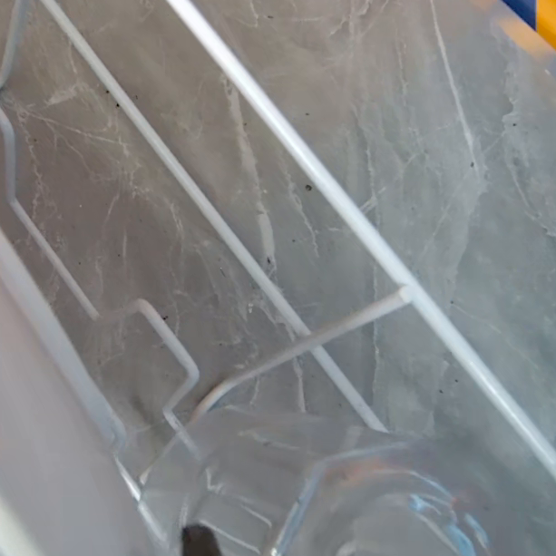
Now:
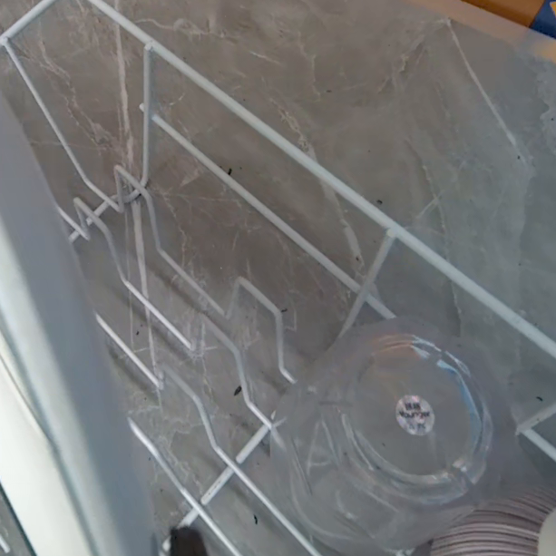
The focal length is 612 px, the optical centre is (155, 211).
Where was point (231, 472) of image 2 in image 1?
hidden
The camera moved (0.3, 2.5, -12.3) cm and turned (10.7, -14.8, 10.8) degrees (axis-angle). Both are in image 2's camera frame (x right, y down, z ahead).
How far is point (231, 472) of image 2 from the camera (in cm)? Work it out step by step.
Match in image 1: hidden, so can't triangulate
Depth ≈ 31.4 cm
